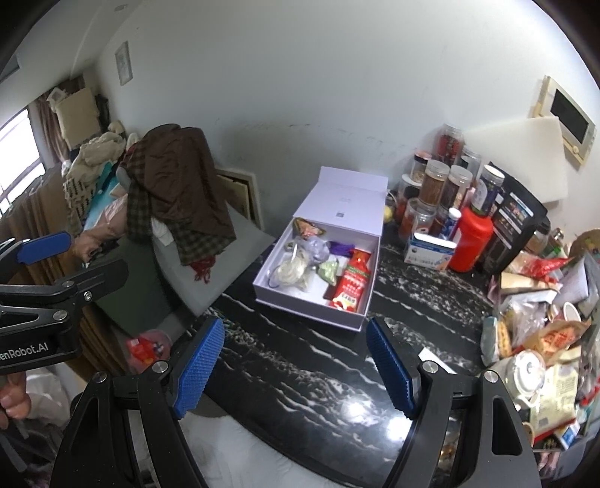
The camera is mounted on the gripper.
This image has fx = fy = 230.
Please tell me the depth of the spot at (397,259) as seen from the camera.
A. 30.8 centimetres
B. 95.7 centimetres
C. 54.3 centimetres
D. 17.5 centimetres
C

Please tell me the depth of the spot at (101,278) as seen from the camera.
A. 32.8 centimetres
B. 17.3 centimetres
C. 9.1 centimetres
C

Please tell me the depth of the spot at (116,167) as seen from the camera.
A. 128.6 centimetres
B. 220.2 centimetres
A

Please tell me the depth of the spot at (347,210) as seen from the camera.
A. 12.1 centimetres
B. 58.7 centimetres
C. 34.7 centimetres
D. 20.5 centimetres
B

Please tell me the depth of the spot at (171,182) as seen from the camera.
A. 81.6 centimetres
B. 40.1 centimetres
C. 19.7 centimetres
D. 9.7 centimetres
A

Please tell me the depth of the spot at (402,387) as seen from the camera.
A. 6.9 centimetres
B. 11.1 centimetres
A

